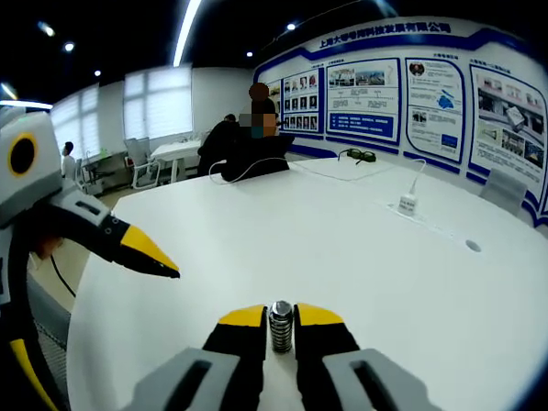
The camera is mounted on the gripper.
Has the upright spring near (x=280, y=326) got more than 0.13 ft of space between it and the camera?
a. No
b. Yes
b.

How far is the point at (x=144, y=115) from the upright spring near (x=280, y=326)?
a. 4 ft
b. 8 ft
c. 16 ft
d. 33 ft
c.

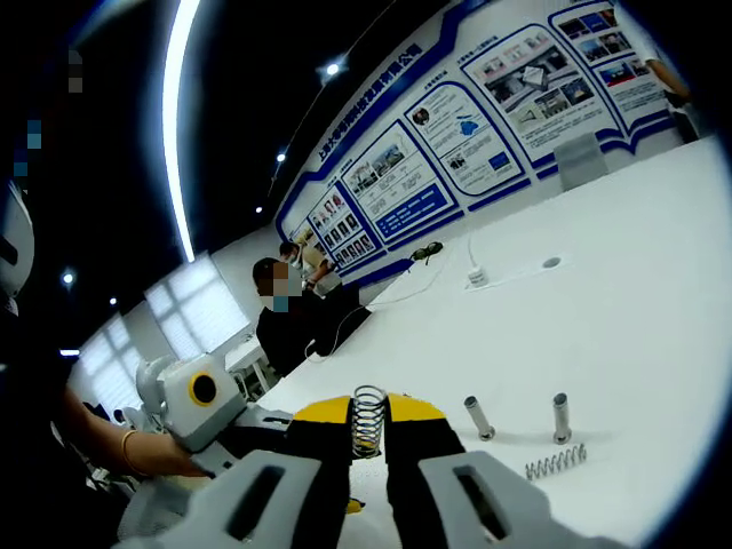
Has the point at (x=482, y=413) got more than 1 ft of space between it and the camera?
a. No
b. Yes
a.

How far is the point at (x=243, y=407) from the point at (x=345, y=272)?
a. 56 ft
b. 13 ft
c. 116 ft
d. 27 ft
b.

